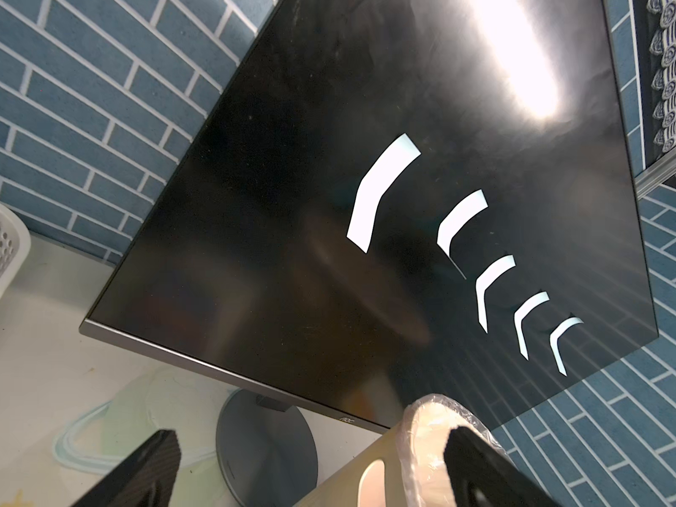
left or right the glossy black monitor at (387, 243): right
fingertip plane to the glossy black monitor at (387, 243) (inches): 5.7
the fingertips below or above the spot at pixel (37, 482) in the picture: above
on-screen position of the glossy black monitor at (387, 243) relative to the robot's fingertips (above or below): above
